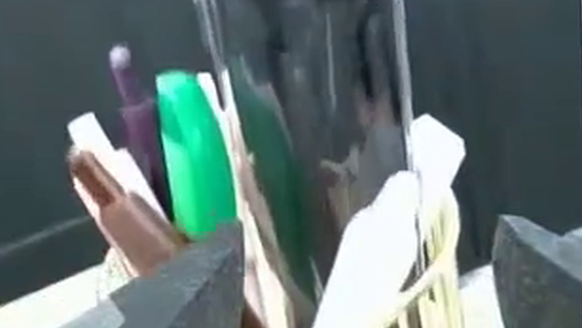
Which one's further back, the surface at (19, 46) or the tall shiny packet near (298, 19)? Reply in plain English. Ranking the surface at (19, 46) and the tall shiny packet near (298, 19) by depth, the farther comes out as the surface at (19, 46).
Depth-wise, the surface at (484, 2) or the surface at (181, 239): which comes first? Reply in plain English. Comparing the surface at (484, 2) with the surface at (181, 239), the nearer to the camera is the surface at (181, 239).
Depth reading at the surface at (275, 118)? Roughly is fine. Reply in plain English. The camera sees the surface at (275, 118) at a depth of 124 millimeters.
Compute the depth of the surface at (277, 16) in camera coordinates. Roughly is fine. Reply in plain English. The scene depth at the surface at (277, 16) is 114 millimeters.
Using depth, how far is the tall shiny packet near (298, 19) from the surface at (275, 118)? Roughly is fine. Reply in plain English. The straight-line distance between the tall shiny packet near (298, 19) and the surface at (275, 118) is 21 millimeters.
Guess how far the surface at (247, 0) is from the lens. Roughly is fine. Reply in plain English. The picture puts the surface at (247, 0) at a depth of 116 millimeters.
